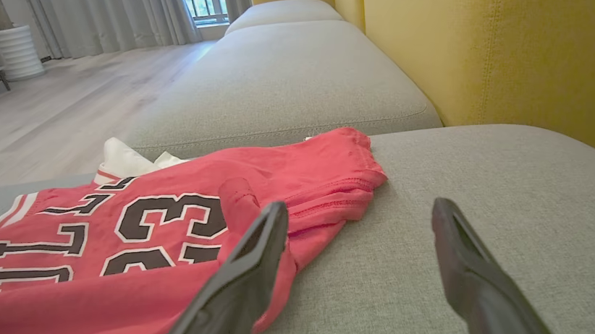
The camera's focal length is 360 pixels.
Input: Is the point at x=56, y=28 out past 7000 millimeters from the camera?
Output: no
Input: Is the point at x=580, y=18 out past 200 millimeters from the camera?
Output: yes
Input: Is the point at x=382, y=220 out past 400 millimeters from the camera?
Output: no
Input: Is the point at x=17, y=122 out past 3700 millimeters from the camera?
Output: no
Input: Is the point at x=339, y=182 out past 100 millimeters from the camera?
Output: yes
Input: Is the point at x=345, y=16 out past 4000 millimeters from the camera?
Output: no
